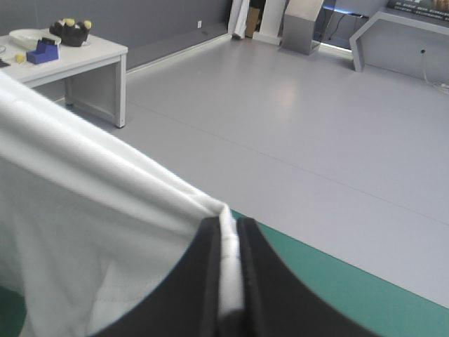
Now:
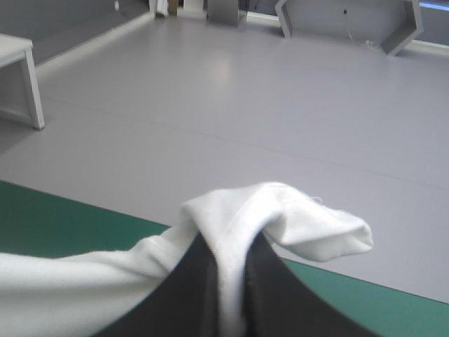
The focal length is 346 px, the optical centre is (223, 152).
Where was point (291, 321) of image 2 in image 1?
on the gripper
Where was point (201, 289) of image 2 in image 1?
on the gripper
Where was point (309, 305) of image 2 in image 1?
on the gripper
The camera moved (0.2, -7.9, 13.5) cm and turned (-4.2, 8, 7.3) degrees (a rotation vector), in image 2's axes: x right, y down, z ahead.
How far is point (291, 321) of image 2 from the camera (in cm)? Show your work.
Match in image 1: it moves with the camera, so can't triangulate
Depth by eye ≈ 6.3 cm
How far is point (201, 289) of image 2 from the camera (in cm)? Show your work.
Match in image 1: it moves with the camera, so can't triangulate
Depth by eye ≈ 7.6 cm
